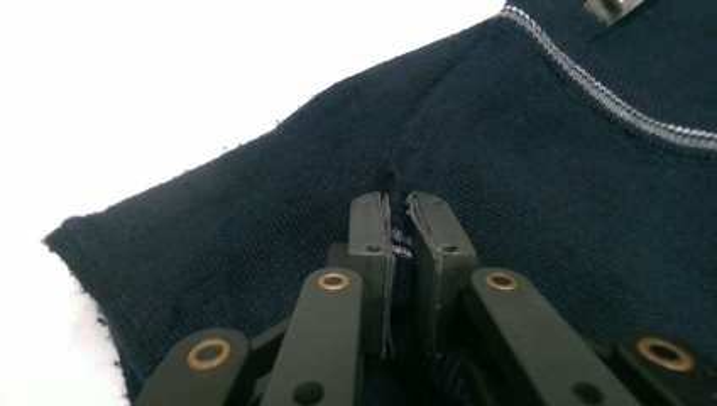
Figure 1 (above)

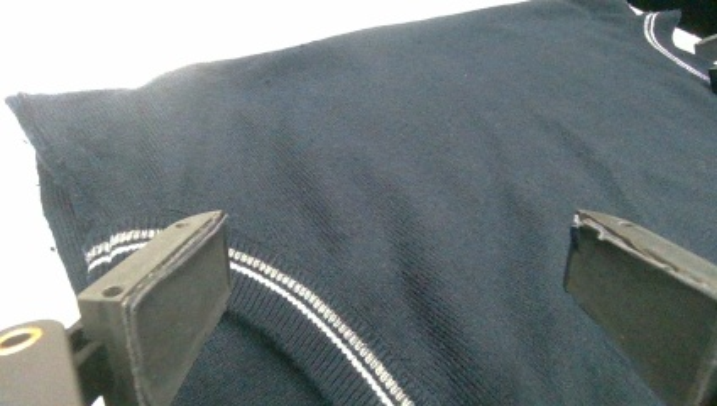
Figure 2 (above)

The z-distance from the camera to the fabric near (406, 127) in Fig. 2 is 23.0 cm.
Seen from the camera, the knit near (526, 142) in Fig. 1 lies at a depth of 13.3 cm.
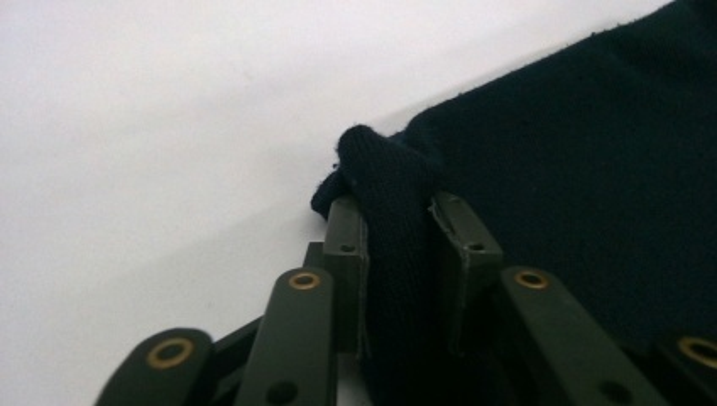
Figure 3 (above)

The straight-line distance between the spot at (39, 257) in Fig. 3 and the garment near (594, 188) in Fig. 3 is 17.5 cm.
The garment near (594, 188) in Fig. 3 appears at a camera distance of 13.2 cm.
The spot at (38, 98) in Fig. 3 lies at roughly 12.0 cm from the camera.
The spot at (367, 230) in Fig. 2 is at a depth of 18.4 cm.
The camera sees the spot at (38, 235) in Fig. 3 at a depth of 10.0 cm.
